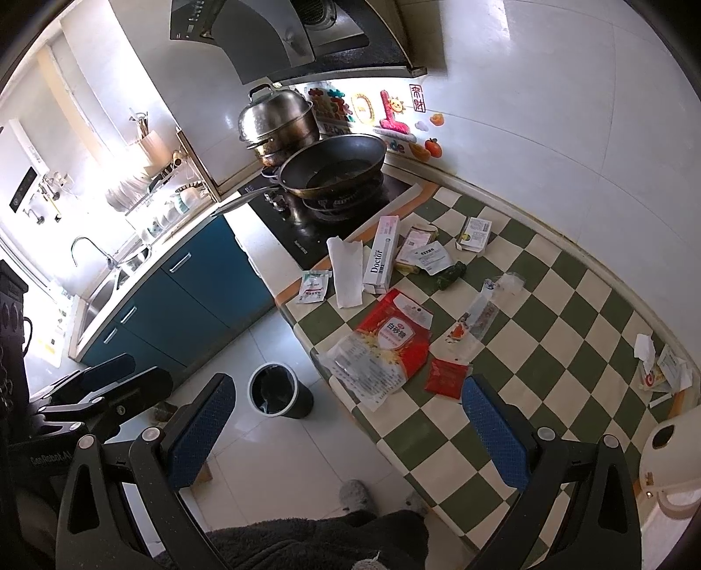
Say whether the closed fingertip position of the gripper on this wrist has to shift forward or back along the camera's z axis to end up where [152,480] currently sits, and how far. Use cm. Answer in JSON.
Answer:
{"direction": "back", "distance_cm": 8.2}

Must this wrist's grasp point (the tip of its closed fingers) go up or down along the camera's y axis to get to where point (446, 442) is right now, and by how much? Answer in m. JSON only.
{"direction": "down", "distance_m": 0.191}

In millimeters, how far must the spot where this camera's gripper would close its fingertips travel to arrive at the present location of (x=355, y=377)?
355

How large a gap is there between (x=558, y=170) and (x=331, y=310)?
551 millimetres

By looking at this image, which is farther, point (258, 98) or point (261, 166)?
point (261, 166)

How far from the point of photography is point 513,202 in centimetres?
51.7

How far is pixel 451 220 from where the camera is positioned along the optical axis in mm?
591

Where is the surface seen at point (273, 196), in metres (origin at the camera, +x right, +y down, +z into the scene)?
(-0.270, -0.363, 0.878)

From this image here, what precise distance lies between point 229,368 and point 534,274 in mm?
1585

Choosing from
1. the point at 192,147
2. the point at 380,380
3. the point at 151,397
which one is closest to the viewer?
the point at 151,397

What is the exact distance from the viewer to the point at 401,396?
1.433ft

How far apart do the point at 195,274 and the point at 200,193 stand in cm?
39.5

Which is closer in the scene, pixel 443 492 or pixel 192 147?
pixel 443 492

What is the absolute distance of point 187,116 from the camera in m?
0.76

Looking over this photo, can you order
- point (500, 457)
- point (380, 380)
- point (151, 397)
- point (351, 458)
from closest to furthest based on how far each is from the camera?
point (500, 457) < point (151, 397) < point (380, 380) < point (351, 458)

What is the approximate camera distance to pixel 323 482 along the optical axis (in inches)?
40.16

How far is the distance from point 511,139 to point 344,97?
0.54 meters

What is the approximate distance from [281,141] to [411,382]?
772 millimetres

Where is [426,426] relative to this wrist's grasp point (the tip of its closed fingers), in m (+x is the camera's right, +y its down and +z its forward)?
(0.123, 0.169, 0.268)

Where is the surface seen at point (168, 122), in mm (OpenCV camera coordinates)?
(-788, -769, 786)

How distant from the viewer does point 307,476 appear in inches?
41.28

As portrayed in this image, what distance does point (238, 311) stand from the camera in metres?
1.48

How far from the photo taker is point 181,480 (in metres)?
0.06

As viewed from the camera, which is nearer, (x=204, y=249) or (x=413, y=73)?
(x=413, y=73)

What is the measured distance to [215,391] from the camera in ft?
0.32

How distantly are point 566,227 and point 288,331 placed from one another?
1407 mm

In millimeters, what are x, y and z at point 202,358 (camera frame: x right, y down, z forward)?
(-936, 370, 1514)
